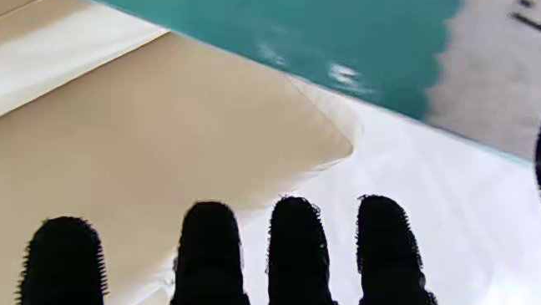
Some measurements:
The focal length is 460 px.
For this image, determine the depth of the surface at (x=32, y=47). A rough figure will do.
Somewhere near 43 cm.
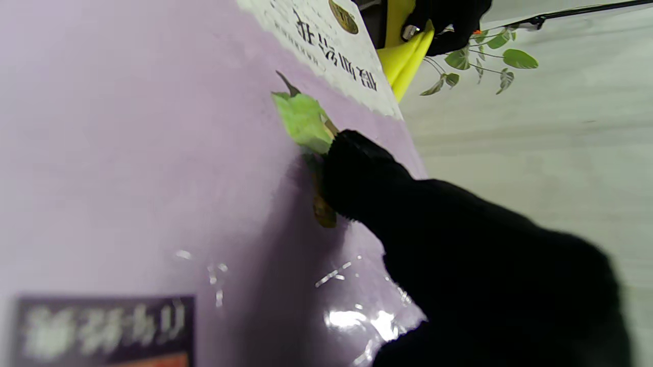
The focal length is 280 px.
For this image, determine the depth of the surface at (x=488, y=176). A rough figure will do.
Somewhere near 63 cm.
